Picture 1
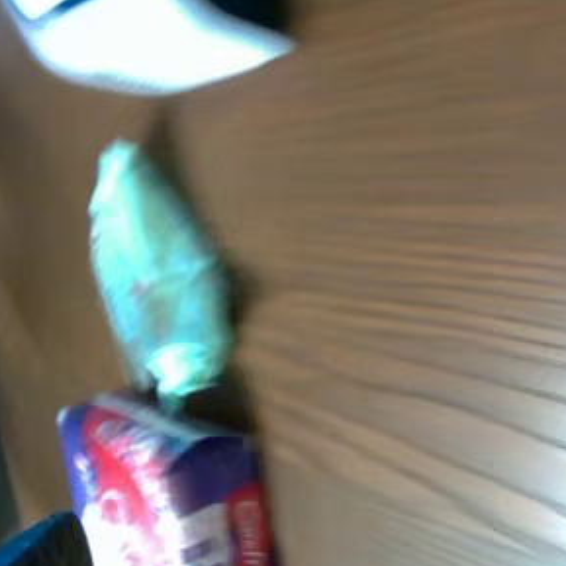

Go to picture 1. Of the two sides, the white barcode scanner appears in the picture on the left.
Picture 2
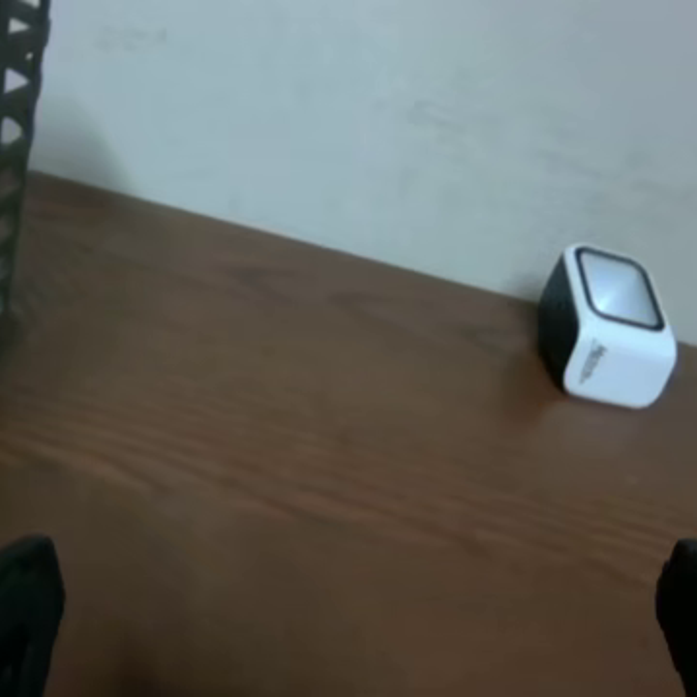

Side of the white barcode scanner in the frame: right.
